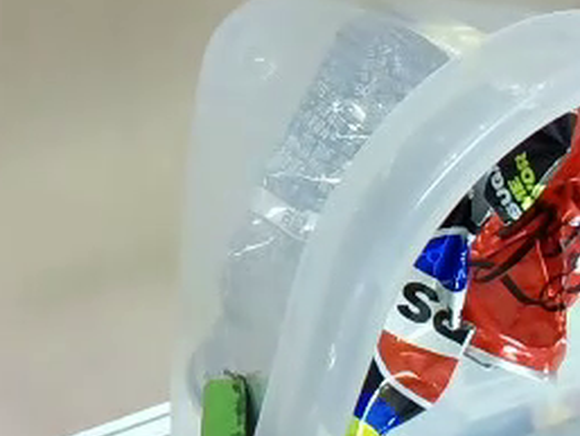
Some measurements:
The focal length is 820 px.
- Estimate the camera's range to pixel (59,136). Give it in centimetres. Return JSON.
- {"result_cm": 36.4}
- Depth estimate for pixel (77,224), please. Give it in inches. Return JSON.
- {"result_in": 15.5}
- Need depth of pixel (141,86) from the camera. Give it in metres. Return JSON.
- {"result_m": 0.372}
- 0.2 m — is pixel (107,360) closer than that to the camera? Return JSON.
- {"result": false}
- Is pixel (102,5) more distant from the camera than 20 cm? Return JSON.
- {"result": true}
